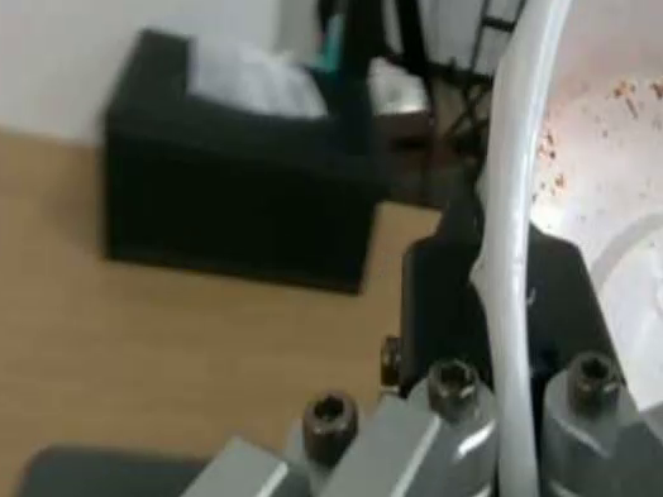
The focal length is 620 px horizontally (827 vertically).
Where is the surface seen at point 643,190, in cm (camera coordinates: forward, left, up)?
(19.2, -10.4, 1.5)

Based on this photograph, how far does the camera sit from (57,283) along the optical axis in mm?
476

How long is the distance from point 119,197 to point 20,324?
0.089 meters

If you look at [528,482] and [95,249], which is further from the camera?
[95,249]

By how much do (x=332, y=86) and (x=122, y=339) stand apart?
225mm

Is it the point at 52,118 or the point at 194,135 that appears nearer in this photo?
the point at 194,135

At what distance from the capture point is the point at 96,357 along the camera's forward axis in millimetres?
436

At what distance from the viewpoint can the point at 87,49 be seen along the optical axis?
1.855ft

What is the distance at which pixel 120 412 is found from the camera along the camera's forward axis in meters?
0.409

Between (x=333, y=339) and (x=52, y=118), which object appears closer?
(x=333, y=339)

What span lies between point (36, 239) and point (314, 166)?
8.49 inches

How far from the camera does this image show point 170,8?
54.9 cm

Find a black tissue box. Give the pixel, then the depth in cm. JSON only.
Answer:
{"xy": [224, 176], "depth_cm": 46.8}

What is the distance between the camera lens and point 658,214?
0.191 metres

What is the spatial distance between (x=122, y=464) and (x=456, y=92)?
2615 mm

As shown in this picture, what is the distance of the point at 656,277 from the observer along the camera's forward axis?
0.607 ft

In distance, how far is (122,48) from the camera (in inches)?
22.23

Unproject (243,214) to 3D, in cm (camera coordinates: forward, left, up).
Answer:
(48.3, 6.4, 2.0)
